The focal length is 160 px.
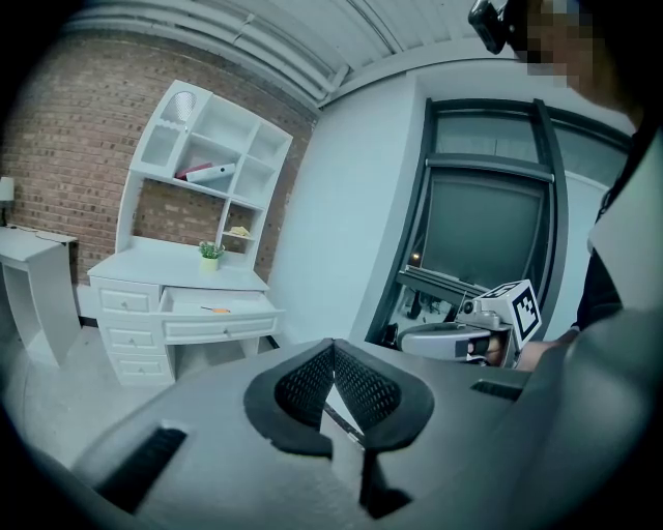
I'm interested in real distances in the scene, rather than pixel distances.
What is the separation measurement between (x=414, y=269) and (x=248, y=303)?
1.076m

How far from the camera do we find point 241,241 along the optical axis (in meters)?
1.367

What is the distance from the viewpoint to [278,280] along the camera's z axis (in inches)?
60.05

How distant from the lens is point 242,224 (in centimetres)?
133.1

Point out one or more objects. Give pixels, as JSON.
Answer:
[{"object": "screwdriver", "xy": [217, 311]}]

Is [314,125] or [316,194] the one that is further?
[314,125]

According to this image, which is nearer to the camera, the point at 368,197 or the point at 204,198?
the point at 368,197

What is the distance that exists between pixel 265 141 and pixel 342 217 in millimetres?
1050

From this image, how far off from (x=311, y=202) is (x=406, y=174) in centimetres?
79.0

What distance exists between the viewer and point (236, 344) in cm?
128.1

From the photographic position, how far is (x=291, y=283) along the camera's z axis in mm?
1349

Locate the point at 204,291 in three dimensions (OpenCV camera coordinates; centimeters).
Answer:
(-69.4, 16.1, 71.4)

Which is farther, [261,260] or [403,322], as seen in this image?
[261,260]

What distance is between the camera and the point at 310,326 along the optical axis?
112.8 cm

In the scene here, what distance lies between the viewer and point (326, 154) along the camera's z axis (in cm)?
124.9

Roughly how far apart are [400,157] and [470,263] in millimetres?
771

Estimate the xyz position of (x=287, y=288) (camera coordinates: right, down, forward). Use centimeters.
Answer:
(-40.0, 23.9, 138.9)

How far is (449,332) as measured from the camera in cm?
13.9
